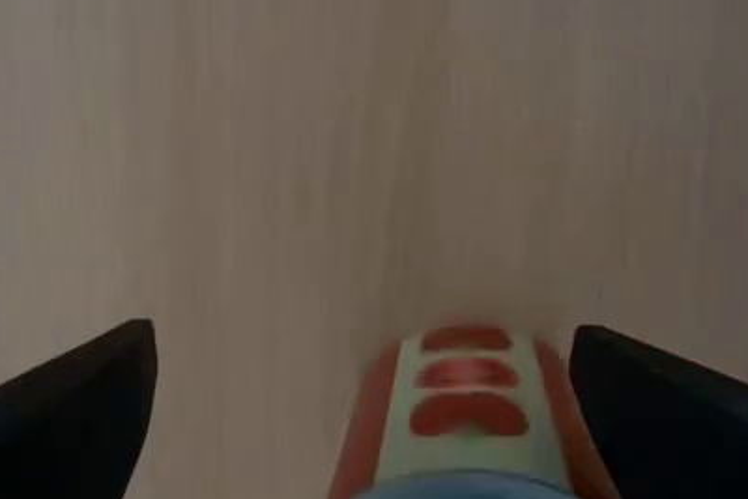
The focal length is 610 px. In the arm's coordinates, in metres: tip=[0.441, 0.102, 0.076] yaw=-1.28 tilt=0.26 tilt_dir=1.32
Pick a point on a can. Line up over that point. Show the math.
Can: at (470, 453)
Going straight down, the gripper lands at: (401, 299)
Gap right in the image ≈ 0.016 m
Gap up in the image ≈ -0.009 m
Image right, in the arm's axes = (cos(yaw), sin(yaw)) = (cos(-1.28), sin(-1.28)) = (0.287, -0.958)
Image up, in the arm's axes = (-sin(yaw), cos(yaw)) = (0.958, 0.287)
Move = gap right × image right + gap up × image up = 0.016 × (0.287, -0.958) + (-0.009) × (0.958, 0.287) = (-0.004, -0.018) m
Goal = tip + move = (0.441, 0.102) + (-0.004, -0.018) = (0.437, 0.084) m
Distance to move = √((-0.004)² + (-0.018)²) = 0.018 m
Lined up already (within 0.02 m)? 0.018 < 0.02, so yes
